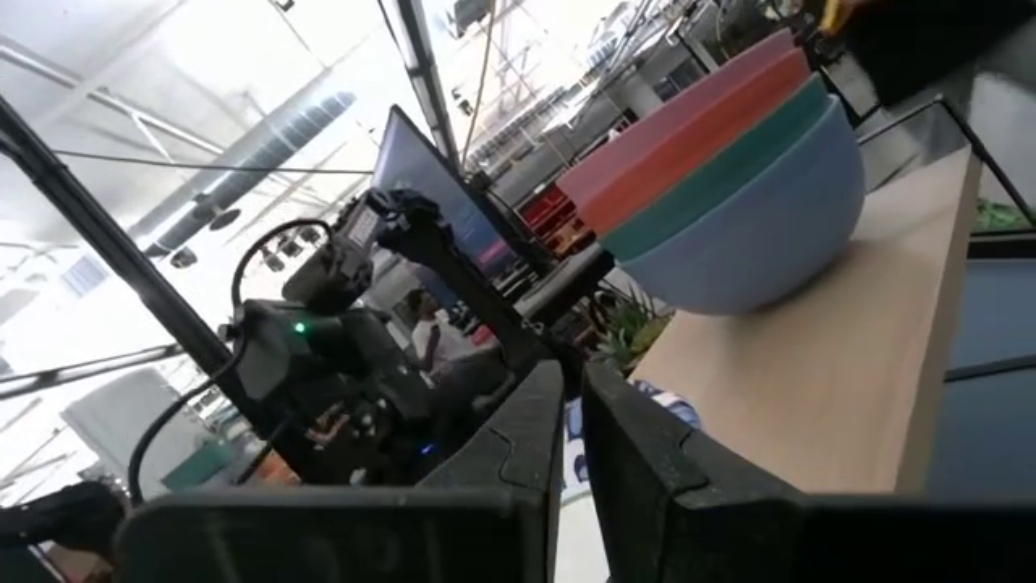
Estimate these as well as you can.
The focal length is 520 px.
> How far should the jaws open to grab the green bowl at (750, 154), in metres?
~0.020 metres
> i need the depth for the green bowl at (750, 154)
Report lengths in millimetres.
~243 millimetres
